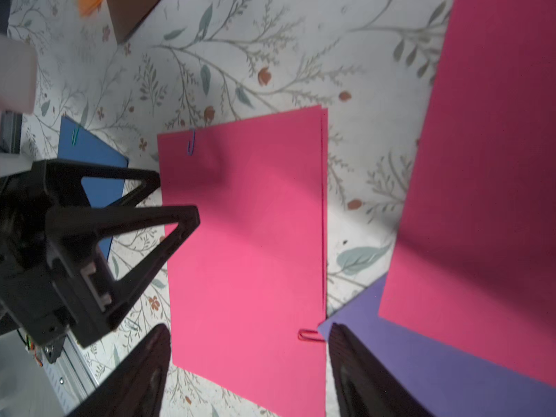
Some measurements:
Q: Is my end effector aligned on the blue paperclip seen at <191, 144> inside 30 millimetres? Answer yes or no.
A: No.
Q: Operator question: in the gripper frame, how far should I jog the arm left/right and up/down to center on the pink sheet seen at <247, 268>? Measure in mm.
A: Left by 5 millimetres; down by 35 millimetres.
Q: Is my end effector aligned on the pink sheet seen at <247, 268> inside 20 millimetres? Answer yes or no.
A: No.
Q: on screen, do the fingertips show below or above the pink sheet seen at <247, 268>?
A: Below.
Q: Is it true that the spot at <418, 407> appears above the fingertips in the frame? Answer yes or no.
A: No.
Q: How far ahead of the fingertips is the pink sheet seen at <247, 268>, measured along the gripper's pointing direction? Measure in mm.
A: 80 millimetres.
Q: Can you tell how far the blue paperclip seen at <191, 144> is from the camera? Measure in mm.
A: 202 millimetres.
